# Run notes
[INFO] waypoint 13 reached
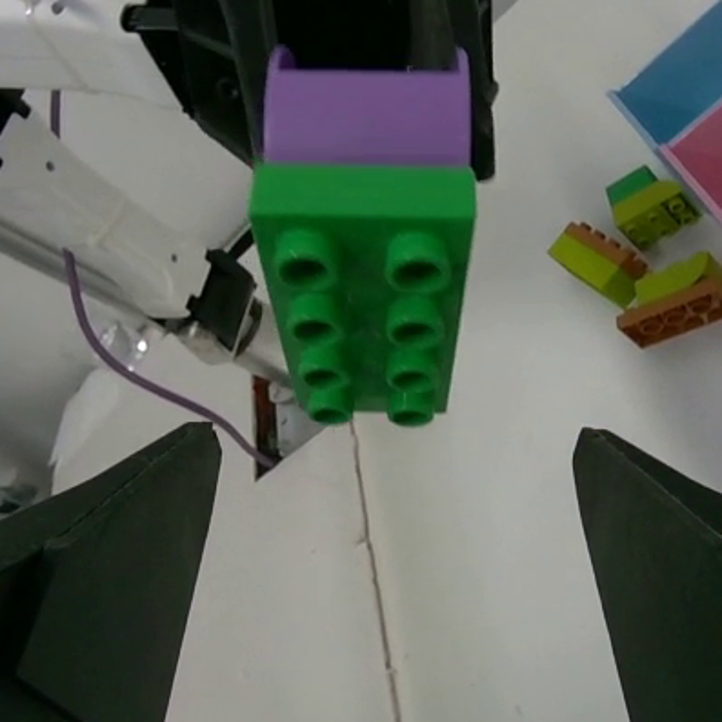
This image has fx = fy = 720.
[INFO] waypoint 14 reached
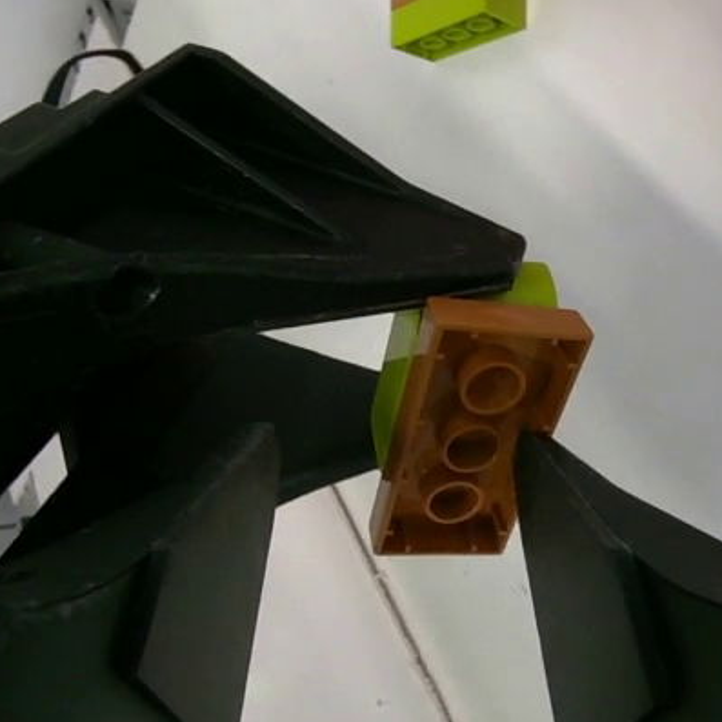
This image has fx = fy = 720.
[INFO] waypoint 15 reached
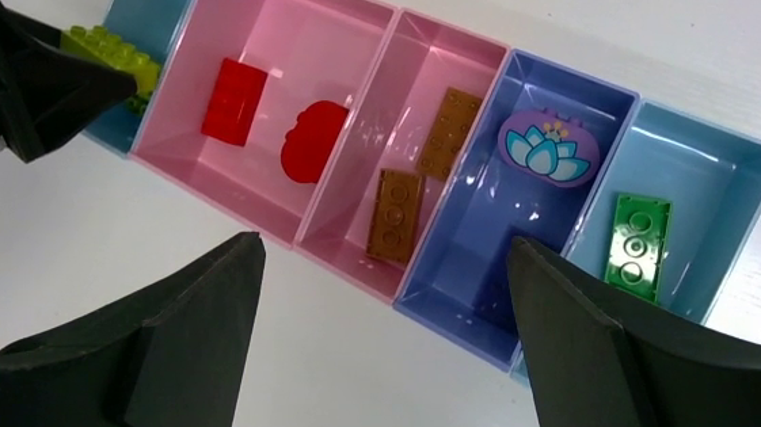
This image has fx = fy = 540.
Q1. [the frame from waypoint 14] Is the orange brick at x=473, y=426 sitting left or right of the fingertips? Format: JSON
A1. {"answer": "right"}

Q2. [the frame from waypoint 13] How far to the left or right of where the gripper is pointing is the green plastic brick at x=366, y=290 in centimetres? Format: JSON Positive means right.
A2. {"right_cm": -0.3}

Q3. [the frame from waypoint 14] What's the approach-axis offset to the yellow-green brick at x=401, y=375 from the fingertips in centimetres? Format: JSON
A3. {"answer_cm": 1.4}

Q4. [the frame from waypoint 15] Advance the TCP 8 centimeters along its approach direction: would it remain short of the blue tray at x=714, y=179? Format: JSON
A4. {"answer": true}

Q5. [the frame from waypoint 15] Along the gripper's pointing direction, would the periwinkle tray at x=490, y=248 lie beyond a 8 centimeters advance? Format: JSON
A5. {"answer": true}

